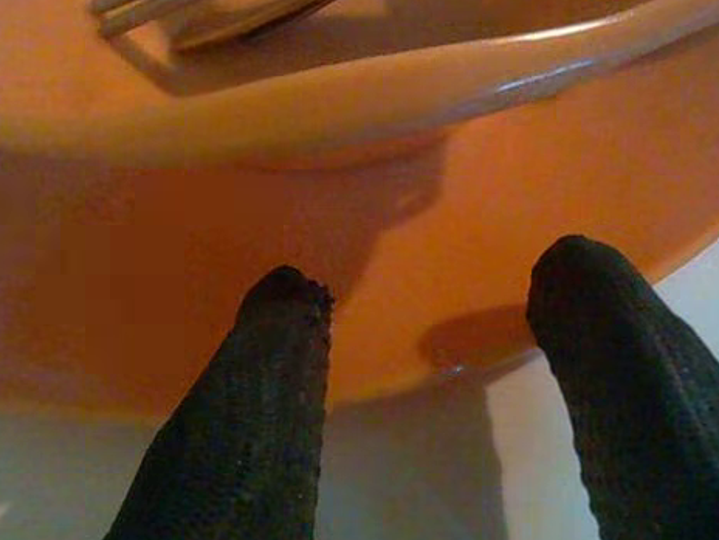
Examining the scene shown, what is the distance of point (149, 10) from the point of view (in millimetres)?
138

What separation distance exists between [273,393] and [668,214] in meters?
0.090

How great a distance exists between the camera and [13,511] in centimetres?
10.5

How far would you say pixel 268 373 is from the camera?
0.238 feet

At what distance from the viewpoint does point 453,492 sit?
10.0 cm

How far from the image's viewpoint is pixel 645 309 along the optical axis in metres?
0.075

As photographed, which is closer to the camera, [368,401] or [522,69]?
[522,69]

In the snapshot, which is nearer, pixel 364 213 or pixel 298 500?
pixel 298 500

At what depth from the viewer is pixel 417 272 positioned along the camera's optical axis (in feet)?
0.407

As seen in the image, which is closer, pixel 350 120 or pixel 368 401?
pixel 350 120

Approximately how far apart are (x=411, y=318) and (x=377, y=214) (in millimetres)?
30

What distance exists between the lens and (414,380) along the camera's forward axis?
0.105 meters

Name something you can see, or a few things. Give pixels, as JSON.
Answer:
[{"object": "orange plate", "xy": [632, 173]}, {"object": "orange bowl", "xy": [350, 47]}]

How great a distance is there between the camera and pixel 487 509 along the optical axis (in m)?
0.098

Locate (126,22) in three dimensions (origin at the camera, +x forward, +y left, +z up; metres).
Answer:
(0.141, 0.052, 0.056)

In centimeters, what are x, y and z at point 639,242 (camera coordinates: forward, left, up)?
(11.9, -5.5, 0.5)

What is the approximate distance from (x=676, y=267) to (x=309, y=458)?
8.0 centimetres
